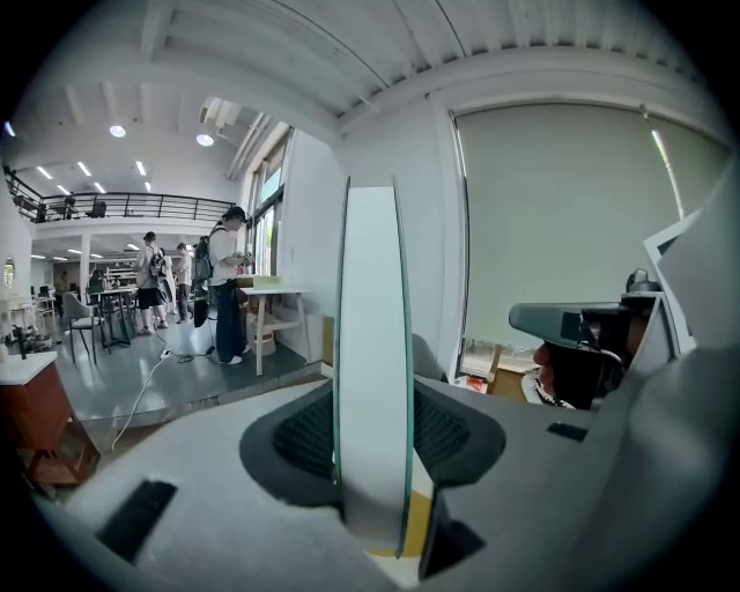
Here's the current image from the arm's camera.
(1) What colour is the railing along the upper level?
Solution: The railing is black.
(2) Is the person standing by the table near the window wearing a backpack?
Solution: Yes, that person has a backpack on.
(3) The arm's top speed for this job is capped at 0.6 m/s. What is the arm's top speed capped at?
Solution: 0.6 m/s
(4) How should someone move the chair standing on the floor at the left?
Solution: Lift it, don't drag it.
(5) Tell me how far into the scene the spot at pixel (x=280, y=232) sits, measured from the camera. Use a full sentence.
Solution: The z-distance from the camera to the spot at pixel (x=280, y=232) is 2.43 m.
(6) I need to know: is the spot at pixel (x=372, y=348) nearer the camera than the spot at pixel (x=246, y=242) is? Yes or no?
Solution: Yes.
